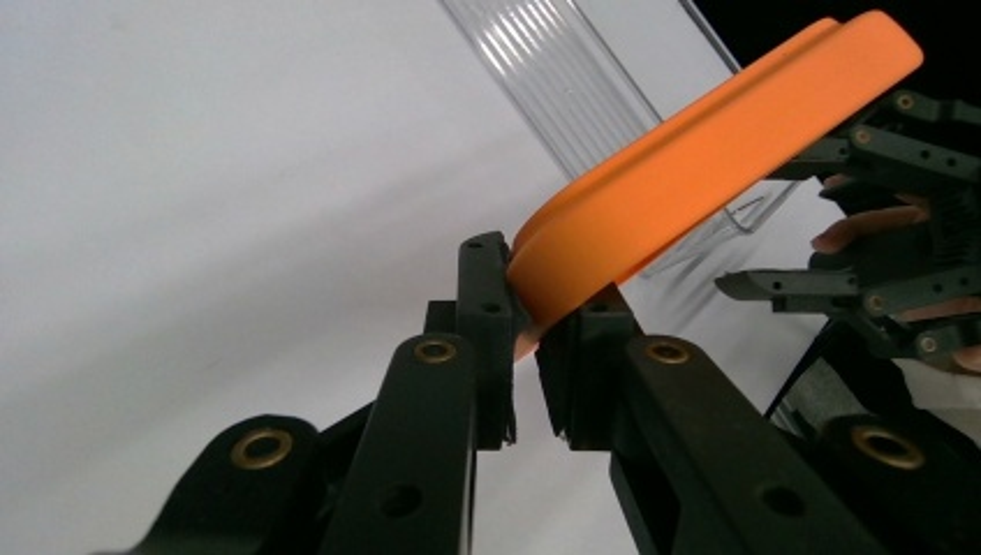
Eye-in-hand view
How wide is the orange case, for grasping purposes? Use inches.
0.7 inches
